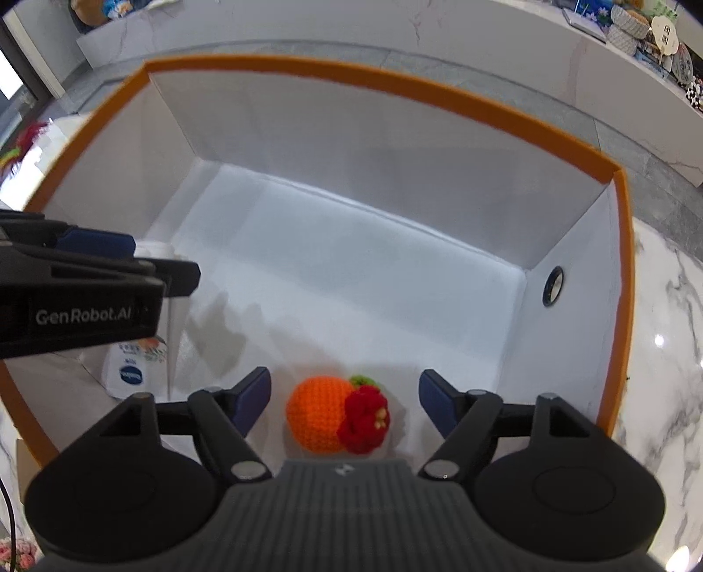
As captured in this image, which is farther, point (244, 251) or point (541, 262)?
point (244, 251)

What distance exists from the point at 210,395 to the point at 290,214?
6.60 inches

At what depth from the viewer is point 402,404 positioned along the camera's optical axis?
0.614 ft

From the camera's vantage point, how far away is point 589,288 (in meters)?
0.119

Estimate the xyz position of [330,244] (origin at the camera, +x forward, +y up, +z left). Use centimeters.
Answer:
(22.3, 3.5, 1.1)

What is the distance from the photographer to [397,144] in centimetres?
16.3

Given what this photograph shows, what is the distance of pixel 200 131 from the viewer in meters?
0.214

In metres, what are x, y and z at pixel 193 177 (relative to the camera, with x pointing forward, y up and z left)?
(0.252, 0.103, 0.134)

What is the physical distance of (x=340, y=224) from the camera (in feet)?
0.744

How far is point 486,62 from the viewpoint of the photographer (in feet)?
2.795

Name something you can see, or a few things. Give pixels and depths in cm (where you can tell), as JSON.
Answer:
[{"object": "red flower", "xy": [364, 420]}, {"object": "bottle", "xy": [132, 365], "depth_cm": 18.4}]

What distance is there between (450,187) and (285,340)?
5.36 inches

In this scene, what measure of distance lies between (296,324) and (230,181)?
0.442 ft

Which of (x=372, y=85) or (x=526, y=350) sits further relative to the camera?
(x=526, y=350)

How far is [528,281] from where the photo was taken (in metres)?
0.199

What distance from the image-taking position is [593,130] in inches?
31.20

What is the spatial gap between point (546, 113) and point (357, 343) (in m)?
1.105
